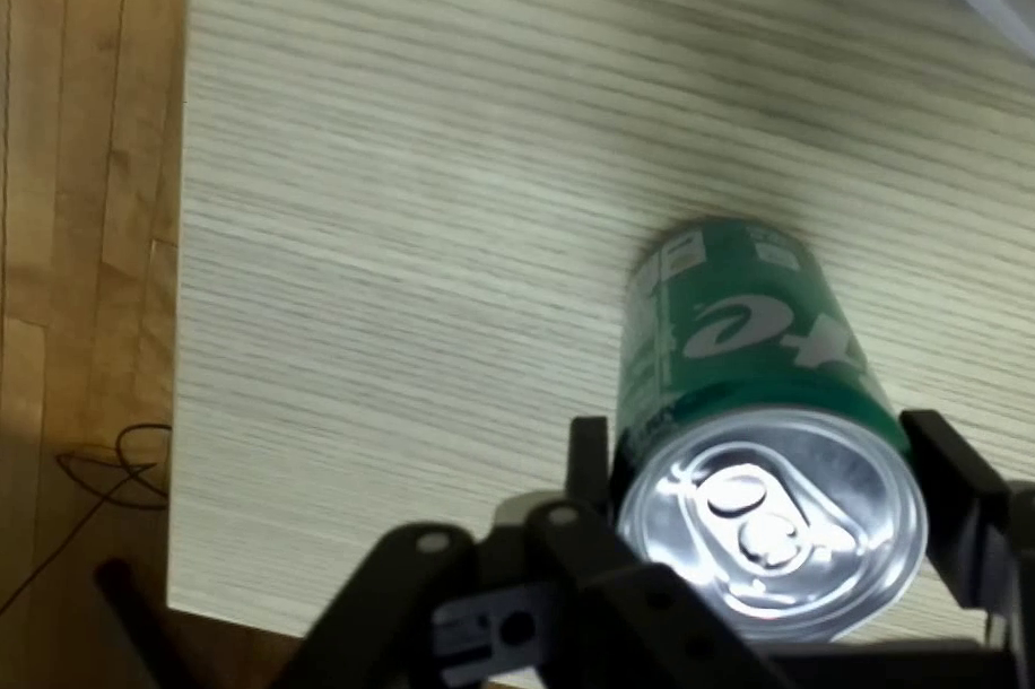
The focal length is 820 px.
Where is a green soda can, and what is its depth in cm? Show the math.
Pixel: (774, 500)
Opposite edges: (623, 500), (871, 376)
Span in pixels = sqrt((871 - 623)^2 + (500 - 376)^2) = 277 px
Actual span: about 4.9 cm
Distance = focal length * actual span / span in pixels = 820 * 4.9 / 277 = 14.5 cm
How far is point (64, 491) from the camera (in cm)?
121.5
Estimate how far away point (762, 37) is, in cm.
20.3
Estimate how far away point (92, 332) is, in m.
1.085
